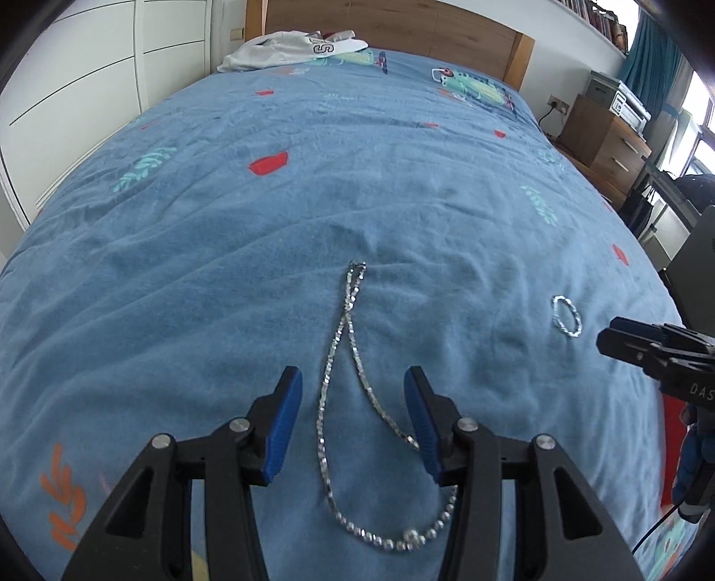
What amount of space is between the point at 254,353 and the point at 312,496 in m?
0.078

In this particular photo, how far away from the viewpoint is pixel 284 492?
0.101 meters

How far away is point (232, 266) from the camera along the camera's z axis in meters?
0.162

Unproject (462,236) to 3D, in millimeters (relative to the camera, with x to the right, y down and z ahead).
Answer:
(90, -54, 211)

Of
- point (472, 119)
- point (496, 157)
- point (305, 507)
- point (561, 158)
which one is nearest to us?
point (305, 507)

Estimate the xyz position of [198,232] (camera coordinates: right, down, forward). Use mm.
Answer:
(-115, -51, 175)

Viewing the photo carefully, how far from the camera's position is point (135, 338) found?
0.415 ft

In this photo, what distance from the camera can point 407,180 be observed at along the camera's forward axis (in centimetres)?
25.1

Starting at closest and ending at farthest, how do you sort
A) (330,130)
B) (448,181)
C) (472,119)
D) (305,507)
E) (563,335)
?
(305,507) → (563,335) → (448,181) → (330,130) → (472,119)

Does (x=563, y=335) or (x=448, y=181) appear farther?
(x=448, y=181)

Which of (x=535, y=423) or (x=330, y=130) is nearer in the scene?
(x=535, y=423)

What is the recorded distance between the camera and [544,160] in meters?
0.471

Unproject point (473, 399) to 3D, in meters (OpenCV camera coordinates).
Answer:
(0.067, 0.055, 0.137)

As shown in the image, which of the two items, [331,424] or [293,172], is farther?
[293,172]

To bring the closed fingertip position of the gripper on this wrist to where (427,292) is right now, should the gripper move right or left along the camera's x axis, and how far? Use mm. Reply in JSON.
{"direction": "right", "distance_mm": 48}

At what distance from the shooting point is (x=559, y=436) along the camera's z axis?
0.126 metres

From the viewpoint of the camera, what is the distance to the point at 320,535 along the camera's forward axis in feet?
0.299

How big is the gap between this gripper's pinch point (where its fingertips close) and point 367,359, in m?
0.015

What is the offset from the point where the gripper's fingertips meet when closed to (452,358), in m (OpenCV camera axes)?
(0.057, -0.002, 0.018)

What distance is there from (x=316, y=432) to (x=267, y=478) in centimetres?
5.8

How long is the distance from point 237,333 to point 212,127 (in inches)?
13.90

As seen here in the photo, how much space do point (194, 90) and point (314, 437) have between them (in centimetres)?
89.4

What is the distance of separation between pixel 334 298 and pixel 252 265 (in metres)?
0.057

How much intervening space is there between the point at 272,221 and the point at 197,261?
0.062 m

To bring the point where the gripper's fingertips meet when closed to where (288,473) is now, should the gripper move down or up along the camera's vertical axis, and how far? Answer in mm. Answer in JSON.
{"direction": "down", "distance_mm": 45}

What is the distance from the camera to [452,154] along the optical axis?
0.324 metres

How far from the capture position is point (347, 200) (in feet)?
0.704
